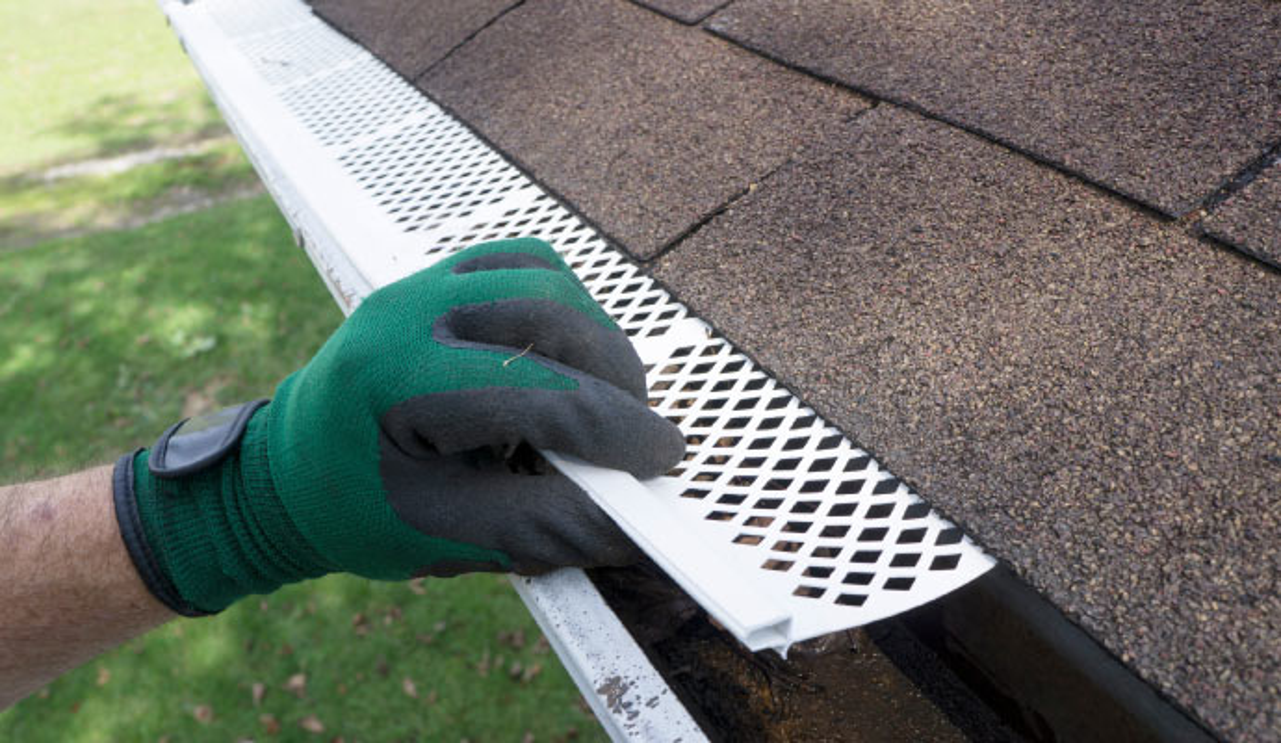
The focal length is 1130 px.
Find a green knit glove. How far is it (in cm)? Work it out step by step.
Pixel: (405, 446)
Edges: (127, 541), (639, 363)
Span in the image = sqrt((639 - 127)^2 + (541 - 363)^2) = 542 px
True span: about 19.0 cm
Distance from the camera = focal length * true span / span in the image = 1130 * 19.0 / 542 = 39.6 cm
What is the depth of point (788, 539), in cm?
37.2
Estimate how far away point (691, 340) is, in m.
0.451
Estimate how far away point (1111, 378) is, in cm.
37.1
